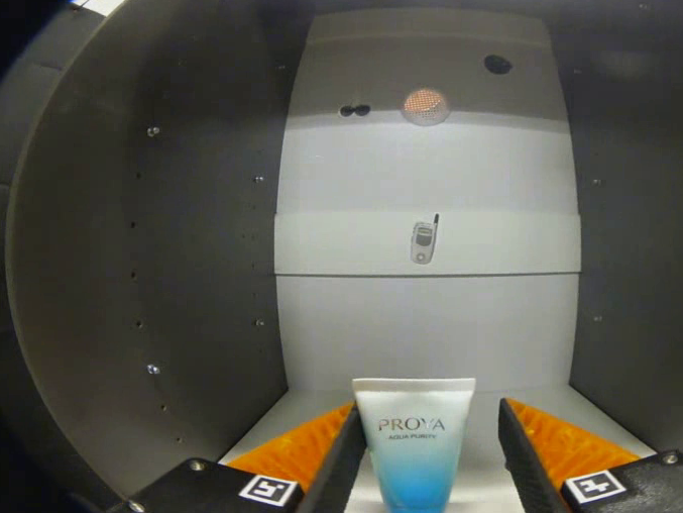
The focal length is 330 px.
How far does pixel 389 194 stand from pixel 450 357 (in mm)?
203

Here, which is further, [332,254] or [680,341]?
[332,254]

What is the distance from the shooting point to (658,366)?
0.147 meters

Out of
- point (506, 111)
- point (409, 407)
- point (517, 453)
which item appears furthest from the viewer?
point (506, 111)

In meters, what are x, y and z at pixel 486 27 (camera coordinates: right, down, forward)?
(0.163, -0.365, 0.316)

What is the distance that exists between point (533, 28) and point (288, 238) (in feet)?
1.514

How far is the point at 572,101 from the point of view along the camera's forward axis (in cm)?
27.4

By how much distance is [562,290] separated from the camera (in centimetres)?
28.8

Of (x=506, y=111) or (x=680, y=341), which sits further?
(x=506, y=111)

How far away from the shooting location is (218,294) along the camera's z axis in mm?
251

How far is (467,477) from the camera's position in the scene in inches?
7.18

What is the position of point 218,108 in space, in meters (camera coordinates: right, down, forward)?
(-0.109, -0.132, 0.231)

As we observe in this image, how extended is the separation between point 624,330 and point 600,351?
0.050 m

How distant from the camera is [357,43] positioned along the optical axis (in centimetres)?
35.5

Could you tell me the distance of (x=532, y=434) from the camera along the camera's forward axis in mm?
93

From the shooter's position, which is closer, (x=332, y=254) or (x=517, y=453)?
(x=517, y=453)

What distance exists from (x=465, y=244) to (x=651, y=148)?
0.206 metres

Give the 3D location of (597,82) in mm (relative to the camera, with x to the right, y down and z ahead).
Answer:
(234, -210, 211)

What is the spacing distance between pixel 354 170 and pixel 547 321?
0.277 m

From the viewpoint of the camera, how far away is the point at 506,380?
301 mm

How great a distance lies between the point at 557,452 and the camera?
7.5cm

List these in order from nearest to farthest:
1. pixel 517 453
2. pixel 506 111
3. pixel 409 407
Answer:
pixel 517 453 < pixel 409 407 < pixel 506 111

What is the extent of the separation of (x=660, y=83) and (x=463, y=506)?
0.380 metres
